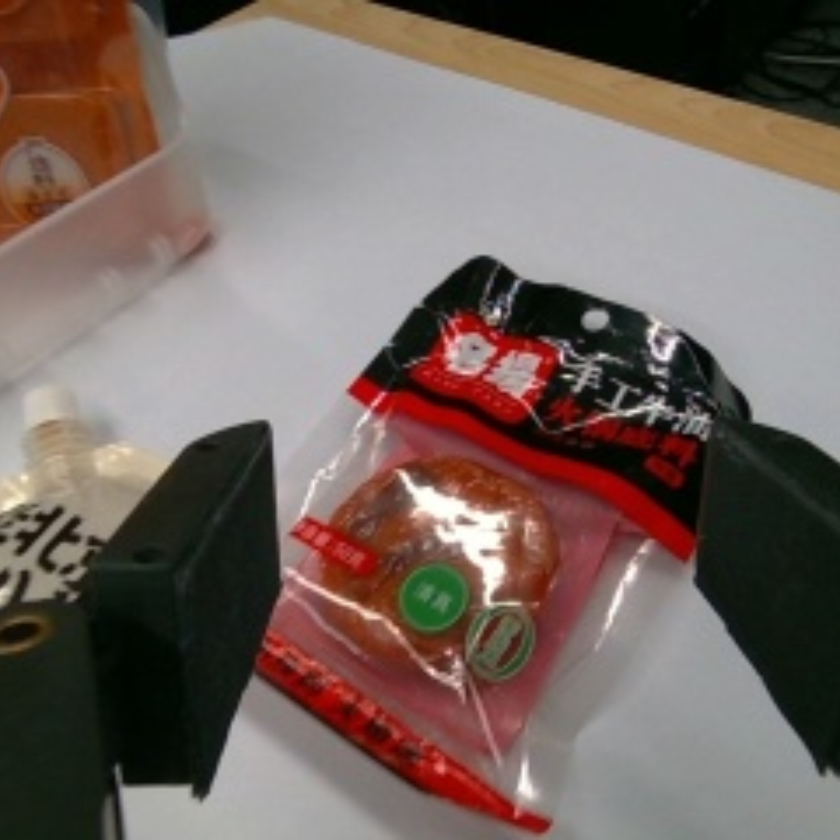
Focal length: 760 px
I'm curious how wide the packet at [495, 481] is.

4.6 inches

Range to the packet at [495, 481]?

8.1 inches

